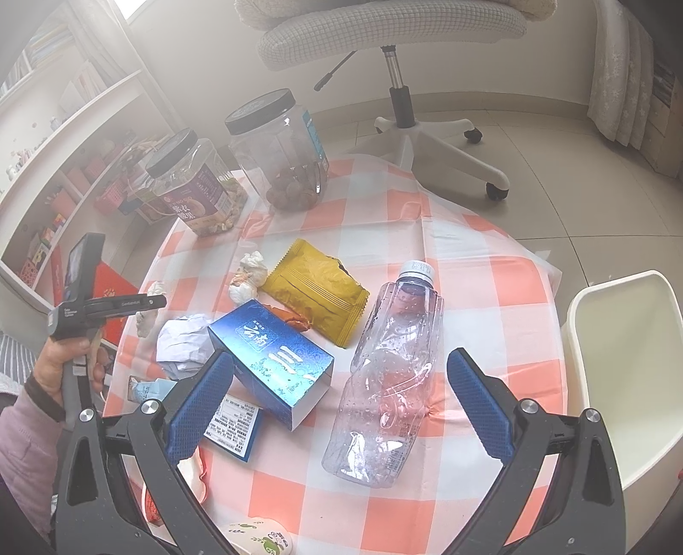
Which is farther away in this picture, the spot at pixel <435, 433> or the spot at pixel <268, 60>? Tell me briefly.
The spot at pixel <268, 60> is more distant.
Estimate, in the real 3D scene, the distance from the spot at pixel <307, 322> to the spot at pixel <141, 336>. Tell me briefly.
I get 28 cm.
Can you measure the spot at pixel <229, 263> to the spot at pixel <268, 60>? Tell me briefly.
~31 cm
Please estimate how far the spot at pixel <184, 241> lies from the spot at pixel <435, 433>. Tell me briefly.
About 49 cm apart.
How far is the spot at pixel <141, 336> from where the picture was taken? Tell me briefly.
Close to 30 cm.
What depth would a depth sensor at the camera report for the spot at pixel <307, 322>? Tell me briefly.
It's 23 cm away.
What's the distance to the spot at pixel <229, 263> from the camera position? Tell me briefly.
Looks like 35 cm.
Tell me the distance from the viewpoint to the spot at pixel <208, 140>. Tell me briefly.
Depth: 33 cm.
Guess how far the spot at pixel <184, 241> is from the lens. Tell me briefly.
I'd estimate 43 cm.
